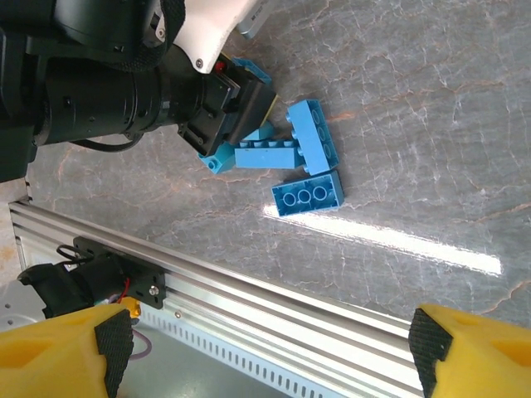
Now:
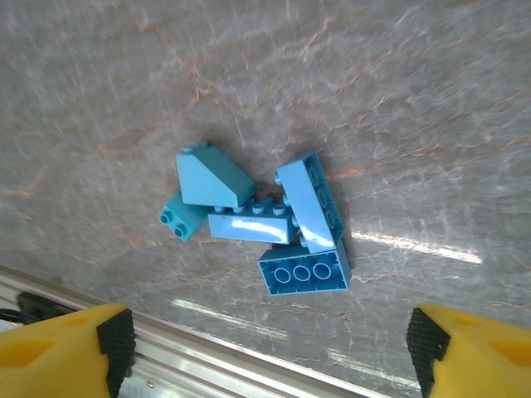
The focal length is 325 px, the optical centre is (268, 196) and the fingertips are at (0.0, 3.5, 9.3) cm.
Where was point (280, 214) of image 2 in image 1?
[288, 145]
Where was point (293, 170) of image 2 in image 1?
[299, 108]
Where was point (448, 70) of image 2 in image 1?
[415, 33]
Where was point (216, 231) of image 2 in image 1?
[240, 162]
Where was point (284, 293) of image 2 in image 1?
[290, 214]
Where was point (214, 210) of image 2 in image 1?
[239, 145]
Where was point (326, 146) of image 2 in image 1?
[326, 96]
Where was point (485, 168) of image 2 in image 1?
[444, 107]
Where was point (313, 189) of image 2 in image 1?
[314, 125]
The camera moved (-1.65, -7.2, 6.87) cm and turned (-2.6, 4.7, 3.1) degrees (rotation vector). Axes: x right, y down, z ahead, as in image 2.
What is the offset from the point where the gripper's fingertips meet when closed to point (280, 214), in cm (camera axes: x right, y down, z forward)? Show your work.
Same point in image 1: (288, 145)
Lens distortion: small
Without the rotation = (288, 145) rotated by (2.6, -4.7, -3.1) degrees = (258, 130)
Parallax in y = 130 - 214 = -84 px
Pixels from centre = 130 - 196 = -66 px
Depth = (focal length * move down - pixels from centre * move ahead) / parallax = (325 * (-7.2) - (-66) * 6.87) / (-84) = (-2340 - (-453.42)) / (-84) = -1886.58 / (-84) = 22.5 cm
Right of the camera = (x - centre x) * depth / focal length = (280 - 268) * 22.5 / 325 = 0.8 cm
Down from the camera = (y - centre y) * depth / focal length = (214 - 196) * 22.5 / 325 = 1.2 cm
Offset = (right, down, depth) - fingertips = (0.8, 1.2, 22.5) - (0.0, 3.5, 9.3) = (0.8, -2.3, 13.2) cm
Is that point where the fingertips would close? no
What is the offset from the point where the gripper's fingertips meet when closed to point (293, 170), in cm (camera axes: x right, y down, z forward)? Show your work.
Same point in image 1: (299, 108)
Lens distortion: small
Without the rotation = (299, 108) rotated by (2.6, -4.7, -3.1) degrees = (267, 91)
Parallax in y = 91 - 170 = -79 px
Pixels from centre = 91 - 196 = -105 px
Depth = (focal length * move down - pixels from centre * move ahead) / parallax = (325 * (-7.2) - (-105) * 6.87) / (-79) = (-2340 - (-721.35)) / (-79) = -1618.65 / (-79) = 20.5 cm
Right of the camera = (x - centre x) * depth / focal length = (293 - 268) * 20.5 / 325 = 1.6 cm
Down from the camera = (y - centre y) * depth / focal length = (170 - 196) * 20.5 / 325 = -1.6 cm
Offset = (right, down, depth) - fingertips = (1.6, -1.6, 20.5) - (0.0, 3.5, 9.3) = (1.6, -5.1, 11.2) cm
Is that point where the fingertips would close? no
